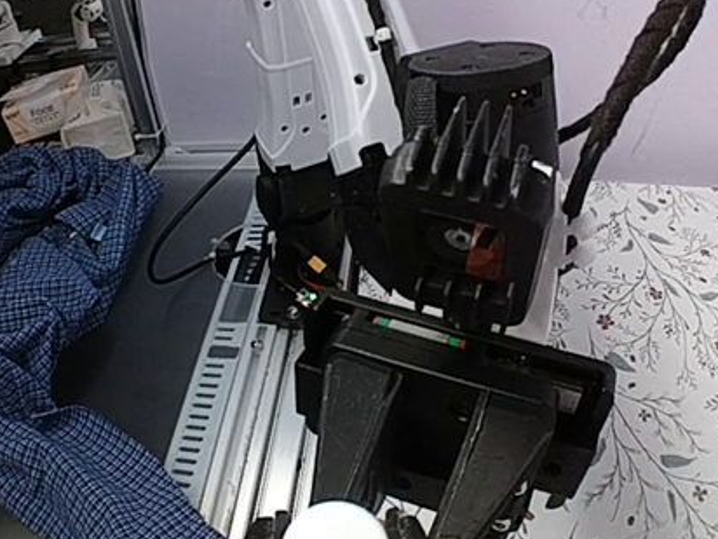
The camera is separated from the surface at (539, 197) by 11.1 cm.
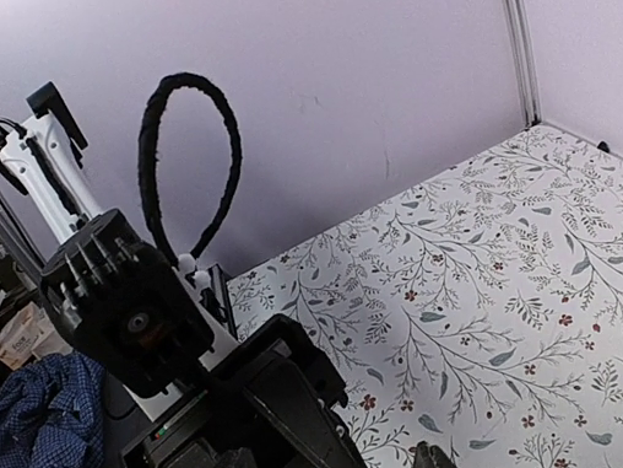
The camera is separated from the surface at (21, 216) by 61.5 cm.
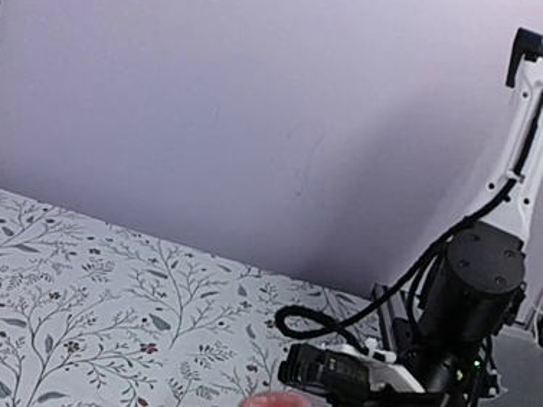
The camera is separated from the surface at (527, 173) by 39.4 cm.
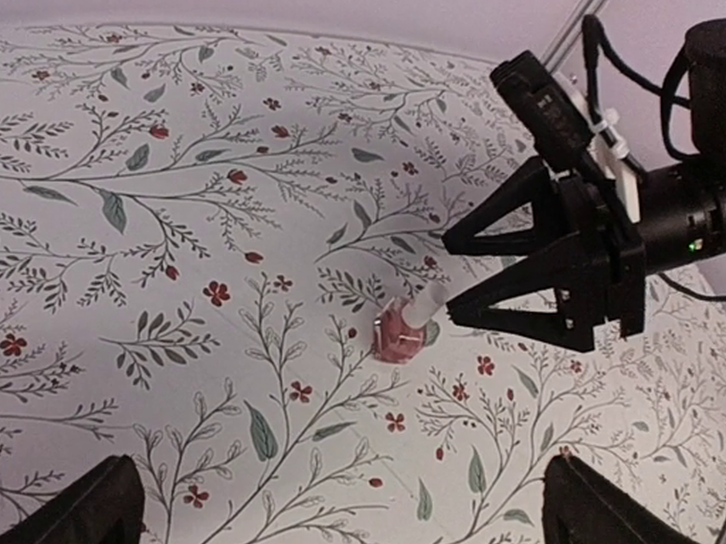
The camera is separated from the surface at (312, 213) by 36.1 cm.
